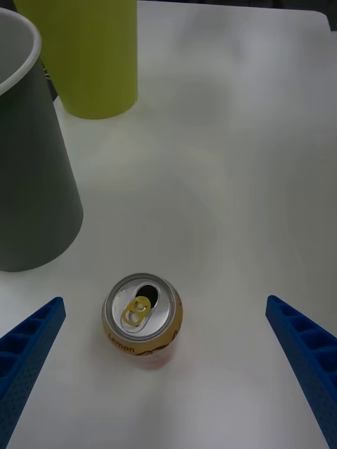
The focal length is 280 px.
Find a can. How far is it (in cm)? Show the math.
Position in the image: (145, 318)
Edge pixels: (130, 355), (153, 275)
Size in the image = √((153 − 130)² + (355 − 275)²) = 83 px
Physical size ≈ 6.2 cm
Depth = focal length × physical size / size in the image = 280 × 6.2 / 83 = 20.9 cm
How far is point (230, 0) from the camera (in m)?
1.032
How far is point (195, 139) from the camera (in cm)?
50.4
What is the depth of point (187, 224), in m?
0.404
